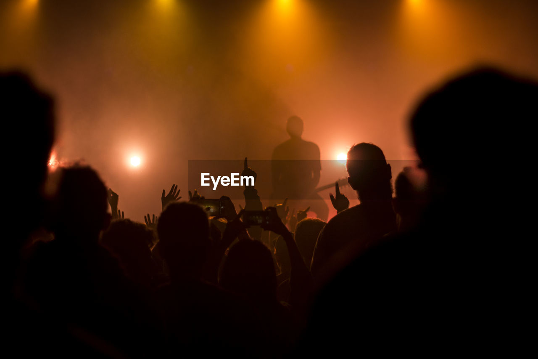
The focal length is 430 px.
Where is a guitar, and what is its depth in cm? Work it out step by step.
Location: (332, 184)
Opposite edges: (314, 191), (347, 181)
Size in the image = √((347 − 314)² + (191 − 181)²) = 34 px
Real size ≈ 32.4 cm
Depth = focal length × real size ÷ size in the image = 430 × 32.4 ÷ 34 = 409.8 cm
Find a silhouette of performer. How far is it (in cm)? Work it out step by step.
Location: (298, 170)
Opposite edges: (287, 120), (318, 217)
Size in the image = √((318 − 287)² + (217 − 120)²) = 102 px
Real size ≈ 96.0 cm
Depth = focal length × real size ÷ size in the image = 430 × 96.0 ÷ 102 = 404.7 cm
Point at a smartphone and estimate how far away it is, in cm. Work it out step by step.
Location: (209, 206)
Opposite edges: (191, 199), (222, 210)
Size in the image = √((222 − 191)² + (210 − 199)²) = 33 px
Real size ≈ 14.6 cm
Depth = focal length × real size ÷ size in the image = 430 × 14.6 ÷ 33 = 190.2 cm
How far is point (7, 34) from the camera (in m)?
4.714
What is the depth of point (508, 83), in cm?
89.5
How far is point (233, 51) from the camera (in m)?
5.183
